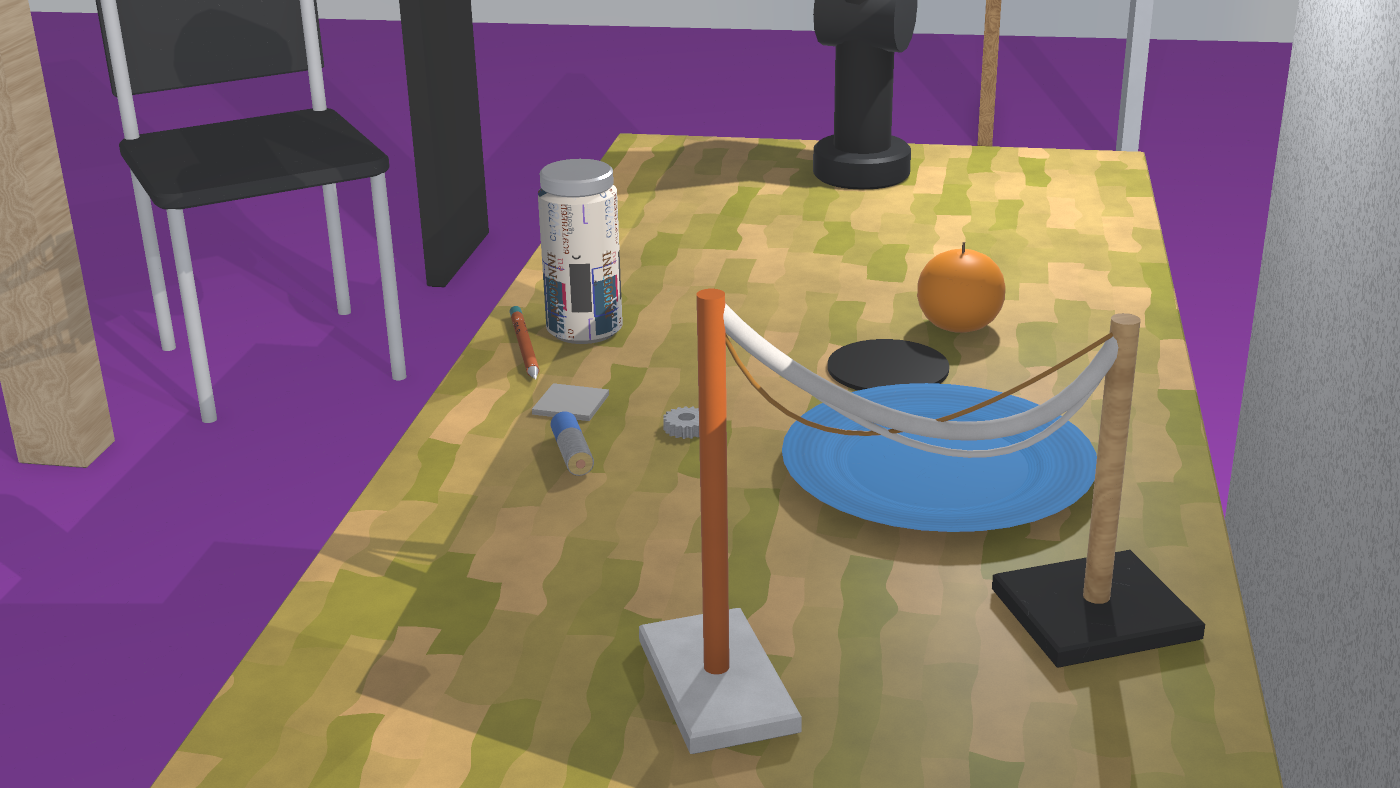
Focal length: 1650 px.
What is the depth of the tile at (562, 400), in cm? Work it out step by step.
True span ≈ 5.0 cm
Edges: (541, 398), (600, 405)
Span in the image = √((600 - 541)² + (405 - 398)²) = 59 px
Depth = focal length × true span / span in the image = 1650 × 5.0 / 59 = 139.8 cm
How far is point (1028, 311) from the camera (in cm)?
151.6
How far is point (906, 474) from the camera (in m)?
1.236
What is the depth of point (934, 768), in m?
0.936
